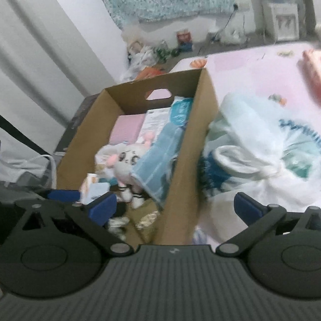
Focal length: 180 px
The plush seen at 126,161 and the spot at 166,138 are three inches apart.
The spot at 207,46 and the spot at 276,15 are twenty-seven inches apart.
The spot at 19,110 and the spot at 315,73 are seventy inches apart.
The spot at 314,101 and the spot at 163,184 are fifteen inches apart.
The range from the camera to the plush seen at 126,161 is fourteen inches.
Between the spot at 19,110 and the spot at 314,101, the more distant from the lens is the spot at 19,110.
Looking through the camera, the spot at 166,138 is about fourteen inches away.
